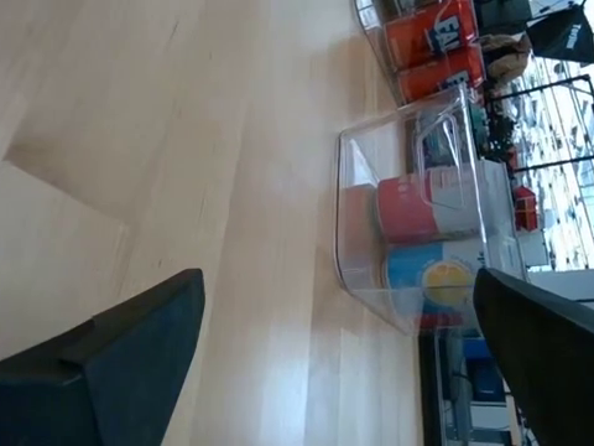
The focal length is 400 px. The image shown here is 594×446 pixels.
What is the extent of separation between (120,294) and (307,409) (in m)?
0.14

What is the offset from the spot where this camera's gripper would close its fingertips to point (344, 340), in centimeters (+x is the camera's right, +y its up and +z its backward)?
(2.2, -6.6, -18.2)

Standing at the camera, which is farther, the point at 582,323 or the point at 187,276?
the point at 187,276

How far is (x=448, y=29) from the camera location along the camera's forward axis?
51.3 centimetres

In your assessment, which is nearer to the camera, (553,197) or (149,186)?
(149,186)

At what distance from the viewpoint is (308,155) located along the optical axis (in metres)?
0.29

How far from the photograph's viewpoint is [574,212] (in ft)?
11.36

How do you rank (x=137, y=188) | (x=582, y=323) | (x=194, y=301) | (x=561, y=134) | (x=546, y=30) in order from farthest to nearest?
(x=561, y=134) → (x=546, y=30) → (x=137, y=188) → (x=194, y=301) → (x=582, y=323)

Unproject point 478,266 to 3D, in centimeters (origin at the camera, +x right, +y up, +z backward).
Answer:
(15.7, -3.8, -34.5)

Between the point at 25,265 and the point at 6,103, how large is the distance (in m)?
0.05

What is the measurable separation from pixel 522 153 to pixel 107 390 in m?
4.03

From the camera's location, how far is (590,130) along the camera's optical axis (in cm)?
324.5

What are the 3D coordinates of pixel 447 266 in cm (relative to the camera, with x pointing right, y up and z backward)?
(13.4, -3.9, -35.5)

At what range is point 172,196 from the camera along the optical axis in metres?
0.16

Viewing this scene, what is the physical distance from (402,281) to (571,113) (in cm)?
379.2

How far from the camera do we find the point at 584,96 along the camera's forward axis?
3.26 meters

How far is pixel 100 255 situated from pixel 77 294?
1.5 cm

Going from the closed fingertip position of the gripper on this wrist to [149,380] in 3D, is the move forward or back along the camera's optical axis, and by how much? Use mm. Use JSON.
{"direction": "back", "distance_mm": 33}

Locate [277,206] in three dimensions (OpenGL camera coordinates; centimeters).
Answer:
(-1.1, 1.0, -23.8)

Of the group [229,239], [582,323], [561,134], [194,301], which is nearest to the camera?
[582,323]

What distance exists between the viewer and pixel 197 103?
0.19 m

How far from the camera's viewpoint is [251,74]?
0.782ft

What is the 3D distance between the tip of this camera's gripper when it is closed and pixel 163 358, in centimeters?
4.9

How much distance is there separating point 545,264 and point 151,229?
4011mm

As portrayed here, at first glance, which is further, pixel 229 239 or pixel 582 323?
pixel 229 239

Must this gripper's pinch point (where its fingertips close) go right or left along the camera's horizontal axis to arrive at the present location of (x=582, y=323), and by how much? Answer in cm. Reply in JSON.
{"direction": "right", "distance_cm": 4.1}

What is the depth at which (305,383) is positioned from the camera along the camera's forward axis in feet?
0.76
